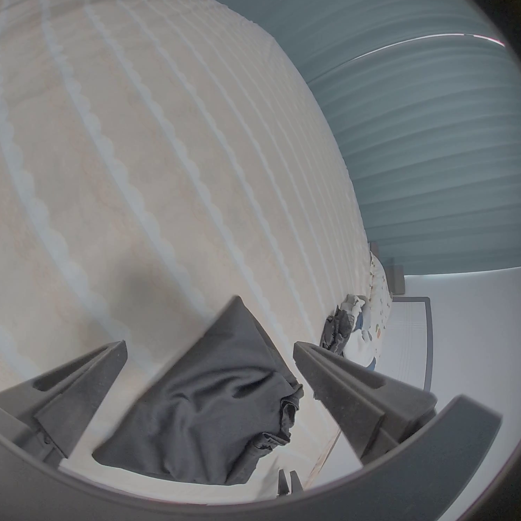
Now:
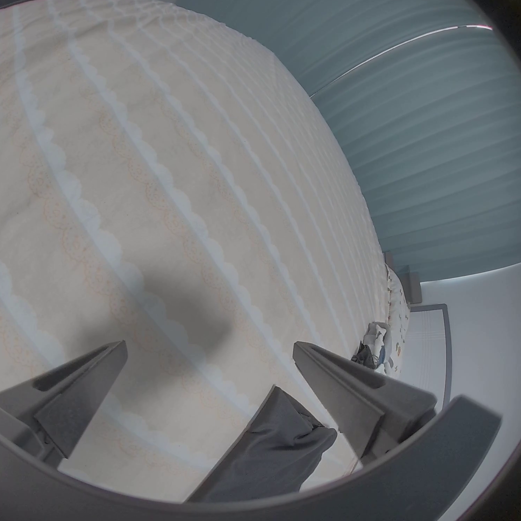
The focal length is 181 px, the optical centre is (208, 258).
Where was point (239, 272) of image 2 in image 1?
[201, 173]
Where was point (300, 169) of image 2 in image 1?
[277, 125]
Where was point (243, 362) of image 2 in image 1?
[199, 253]
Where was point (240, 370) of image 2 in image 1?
[195, 261]
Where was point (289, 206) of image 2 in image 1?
[260, 146]
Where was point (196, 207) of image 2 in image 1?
[168, 117]
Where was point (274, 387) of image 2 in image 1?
[235, 300]
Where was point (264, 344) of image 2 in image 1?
[223, 247]
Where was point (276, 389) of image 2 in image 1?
[236, 301]
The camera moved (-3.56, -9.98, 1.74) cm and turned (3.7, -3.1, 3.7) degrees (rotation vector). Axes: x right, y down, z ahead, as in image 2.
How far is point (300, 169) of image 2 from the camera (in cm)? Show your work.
Match in image 1: (277, 125)
Lens distortion: too large to triangulate
Depth by eye ~ 32.4 cm
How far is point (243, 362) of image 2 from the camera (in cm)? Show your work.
Match in image 1: (199, 253)
Lens distortion: too large to triangulate
Depth by eye ~ 17.1 cm
